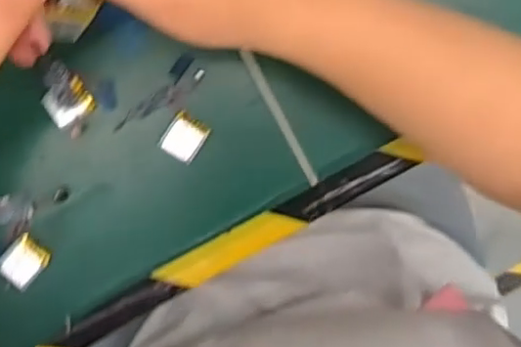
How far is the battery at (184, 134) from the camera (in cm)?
35.9
